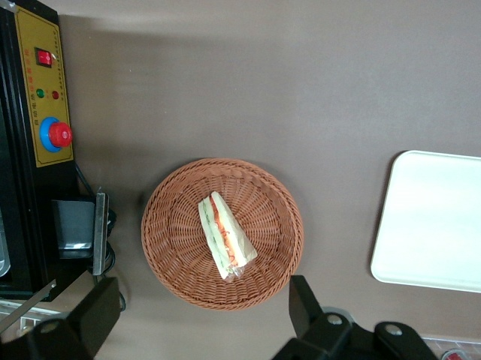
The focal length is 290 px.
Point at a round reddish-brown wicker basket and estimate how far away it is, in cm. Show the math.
Position in the image: (173, 256)
Opposite edges: (141, 234), (303, 234)
Size in pixels = 303 - 141 = 162 px
Actual size ≈ 29.1 cm
Distance from the camera = focal length * actual size / size in pixels = 290 * 29.1 / 162 = 52.1 cm
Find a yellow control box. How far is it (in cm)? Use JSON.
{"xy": [45, 98], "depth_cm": 46.4}
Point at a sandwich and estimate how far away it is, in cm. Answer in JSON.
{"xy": [225, 236], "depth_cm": 47.9}
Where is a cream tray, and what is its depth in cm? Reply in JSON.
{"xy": [431, 225], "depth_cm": 56.0}
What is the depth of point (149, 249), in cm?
53.5
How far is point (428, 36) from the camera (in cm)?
49.3
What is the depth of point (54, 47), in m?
0.486
